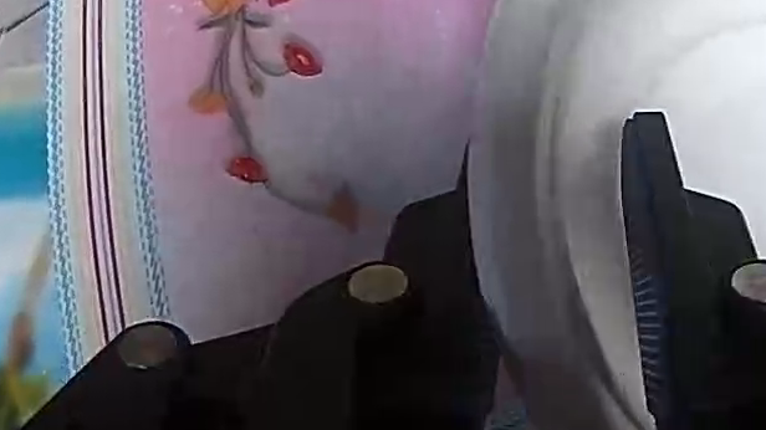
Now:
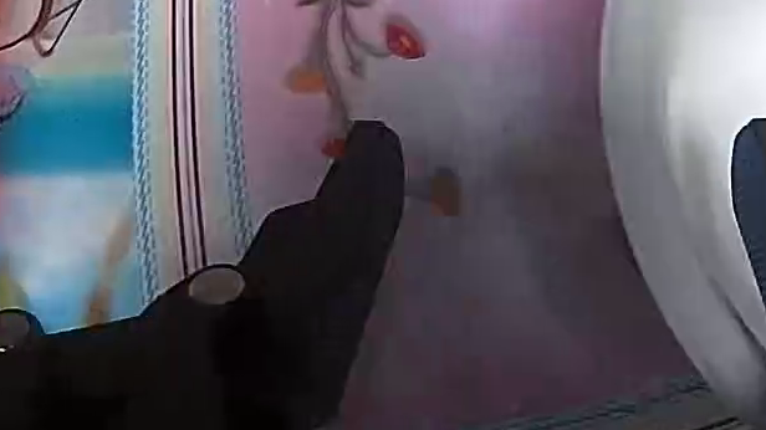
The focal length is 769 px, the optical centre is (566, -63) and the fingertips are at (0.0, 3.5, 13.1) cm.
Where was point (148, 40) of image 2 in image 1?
[61, 70]
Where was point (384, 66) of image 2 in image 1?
[282, 84]
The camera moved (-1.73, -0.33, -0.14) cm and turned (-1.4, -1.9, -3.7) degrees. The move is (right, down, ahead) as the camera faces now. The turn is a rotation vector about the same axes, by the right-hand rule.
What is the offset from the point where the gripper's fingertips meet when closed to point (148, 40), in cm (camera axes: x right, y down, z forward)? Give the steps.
Match in image 1: (61, 70)
Lens distortion: too large to triangulate
Estimated depth ~ 13.8 cm
Right of the camera ~ -8.4 cm
Down from the camera ~ 2.1 cm
Offset = (right, down, depth) - fingertips = (-8.4, 2.1, 13.8) - (0.0, 3.5, 13.1) = (-8.4, -1.4, 0.7) cm
If I closed now, would that point be between the fingertips? no
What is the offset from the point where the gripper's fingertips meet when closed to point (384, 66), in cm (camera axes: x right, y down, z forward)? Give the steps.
Match in image 1: (282, 84)
Lens distortion: too large to triangulate
Estimated depth ~ 14.7 cm
Right of the camera = (x - centre x) * depth / focal length = (384 - 566) * 14.7 / 769 = -3.5 cm
Down from the camera = (y - centre y) * depth / focal length = (66 - (-63)) * 14.7 / 769 = 2.5 cm
Offset = (right, down, depth) - fingertips = (-3.5, 2.5, 14.7) - (0.0, 3.5, 13.1) = (-3.5, -1.0, 1.6) cm
If I closed now, would that point be between the fingertips? no
